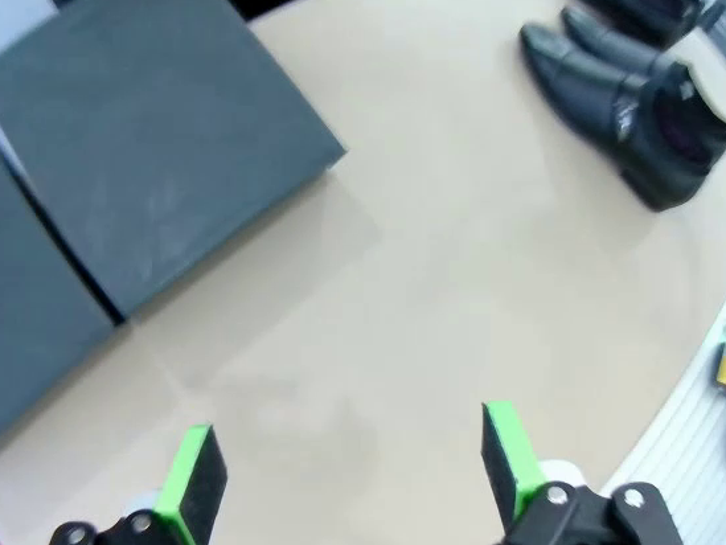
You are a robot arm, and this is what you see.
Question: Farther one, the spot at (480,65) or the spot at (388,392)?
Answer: the spot at (480,65)

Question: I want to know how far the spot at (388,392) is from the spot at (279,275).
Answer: about 13.3 cm

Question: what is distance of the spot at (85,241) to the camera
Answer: about 30.3 cm

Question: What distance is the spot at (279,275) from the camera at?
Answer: about 39.9 cm

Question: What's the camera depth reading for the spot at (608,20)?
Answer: about 57.2 cm

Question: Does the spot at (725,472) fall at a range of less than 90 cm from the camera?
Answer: yes

